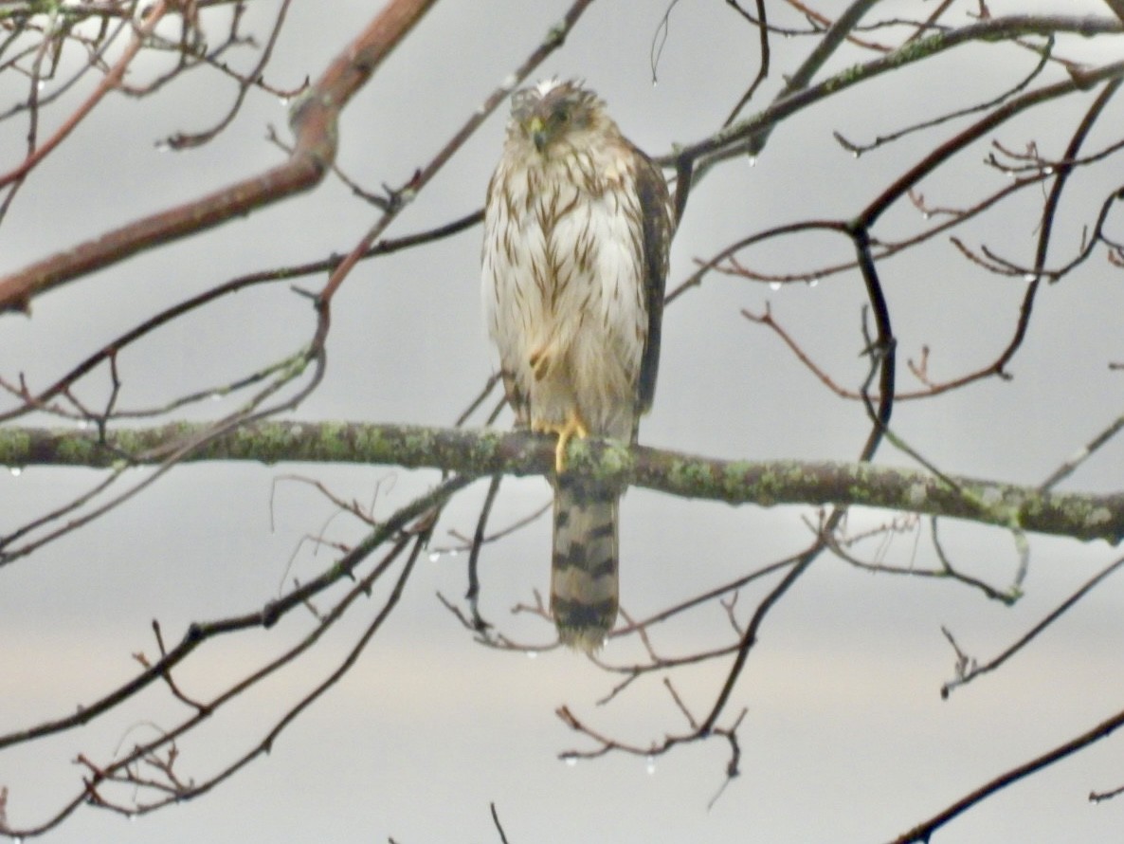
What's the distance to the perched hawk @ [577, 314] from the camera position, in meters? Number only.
1.404
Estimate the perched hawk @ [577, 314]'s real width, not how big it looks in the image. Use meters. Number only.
0.125
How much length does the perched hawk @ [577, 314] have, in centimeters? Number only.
40.0
